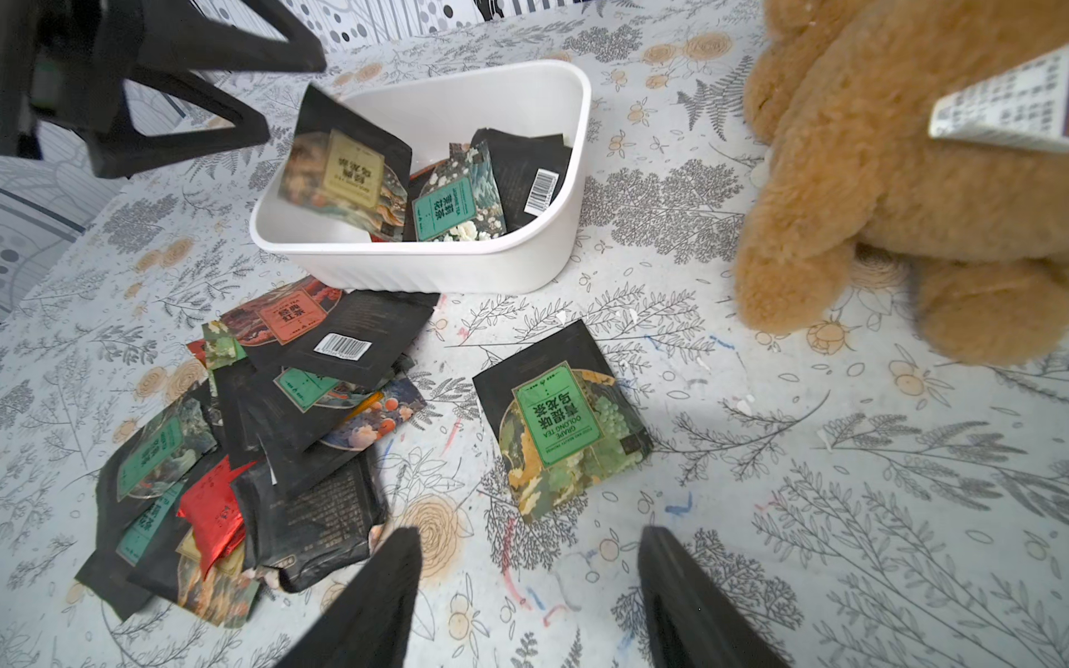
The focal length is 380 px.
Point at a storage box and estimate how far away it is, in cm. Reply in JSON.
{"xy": [529, 98], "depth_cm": 30.8}
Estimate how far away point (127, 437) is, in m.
0.301
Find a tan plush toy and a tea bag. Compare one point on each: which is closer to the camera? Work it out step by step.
Tan plush toy: pixel (959, 205), depth ≈ 12.3 cm
Tea bag: pixel (351, 163), depth ≈ 29.0 cm
Compare the depths: 12.3 < 29.0
Closer to the camera: tan plush toy
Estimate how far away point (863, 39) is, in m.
0.131
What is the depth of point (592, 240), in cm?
27.1
